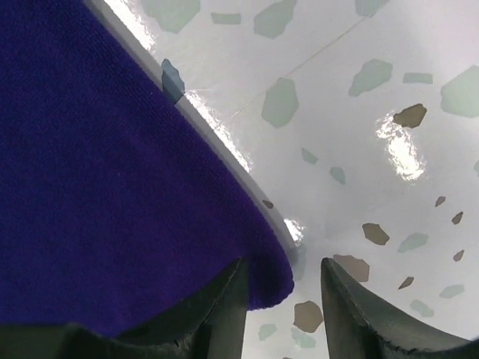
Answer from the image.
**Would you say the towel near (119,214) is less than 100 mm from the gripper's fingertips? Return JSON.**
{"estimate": true}

